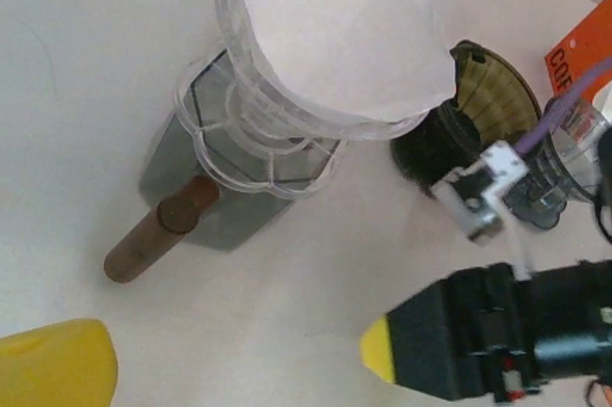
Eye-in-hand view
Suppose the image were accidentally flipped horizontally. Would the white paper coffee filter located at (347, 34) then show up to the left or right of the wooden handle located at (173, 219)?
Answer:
left
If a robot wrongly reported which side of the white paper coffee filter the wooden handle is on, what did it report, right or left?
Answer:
right
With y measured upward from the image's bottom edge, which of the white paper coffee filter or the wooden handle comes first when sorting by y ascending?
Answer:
the wooden handle
